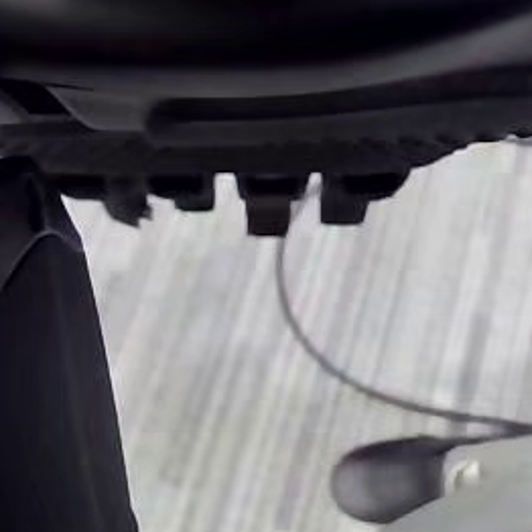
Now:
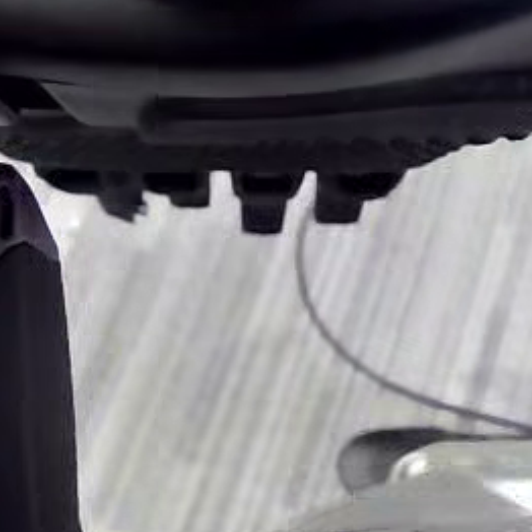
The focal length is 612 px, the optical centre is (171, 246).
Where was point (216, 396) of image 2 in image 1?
[206, 416]
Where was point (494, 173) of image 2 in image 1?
[469, 183]
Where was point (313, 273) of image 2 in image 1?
[295, 286]
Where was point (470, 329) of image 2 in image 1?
[453, 337]
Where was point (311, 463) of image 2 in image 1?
[302, 480]
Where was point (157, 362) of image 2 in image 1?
[144, 383]
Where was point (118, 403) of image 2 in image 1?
hidden
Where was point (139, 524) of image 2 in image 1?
out of view
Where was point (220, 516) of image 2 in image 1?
out of view
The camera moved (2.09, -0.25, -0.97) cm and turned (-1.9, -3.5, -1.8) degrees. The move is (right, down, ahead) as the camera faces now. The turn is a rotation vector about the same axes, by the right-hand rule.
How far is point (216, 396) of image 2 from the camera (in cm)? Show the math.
In image 1: (206, 416)
Lens distortion: small
Corrected for the turn = (206, 416) rotated by (1.9, 3.5, 1.8) degrees = (238, 397)
Disparity in x = 238 - 216 = 22 px
Pixels from centre = 238 - 171 = 67 px
Depth = (focal length × move right - pixels from centre × move ahead) / disparity = (612 × 2.09 - 67 × (-0.97)) / 22 = (1279.08 - (-64.99)) / 22 = 1344.07 / 22 = 61.1 cm
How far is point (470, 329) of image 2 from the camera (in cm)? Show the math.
In image 1: (453, 337)
Lens distortion: small
Corrected for the turn = (453, 337) rotated by (1.9, 3.5, 1.8) degrees = (495, 328)
Disparity in x = 495 - 470 = 25 px
Pixels from centre = 495 - 171 = 324 px
Depth = (focal length × move right - pixels from centre × move ahead) / disparity = (612 × 2.09 - 324 × (-0.97)) / 25 = (1279.08 - (-314.28)) / 25 = 1593.36 / 25 = 63.7 cm
